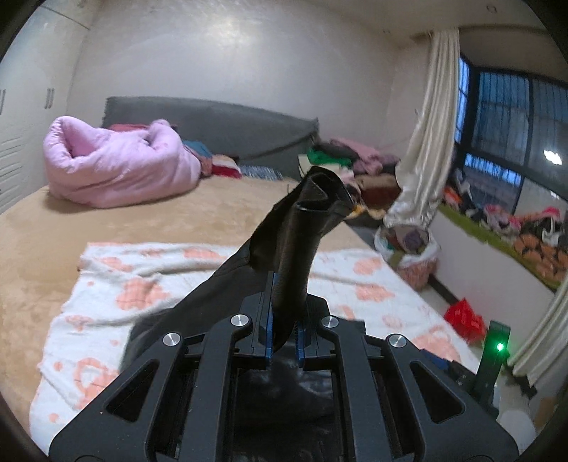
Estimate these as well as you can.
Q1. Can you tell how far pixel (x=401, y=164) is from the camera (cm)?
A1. 175.7 centimetres

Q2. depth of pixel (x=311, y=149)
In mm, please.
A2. 1975 millimetres

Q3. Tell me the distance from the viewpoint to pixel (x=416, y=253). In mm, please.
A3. 1426 millimetres

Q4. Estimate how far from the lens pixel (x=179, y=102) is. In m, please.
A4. 1.612 metres

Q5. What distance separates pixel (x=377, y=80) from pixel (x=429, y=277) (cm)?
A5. 230.0 centimetres

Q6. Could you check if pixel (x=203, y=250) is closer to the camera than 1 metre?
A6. yes

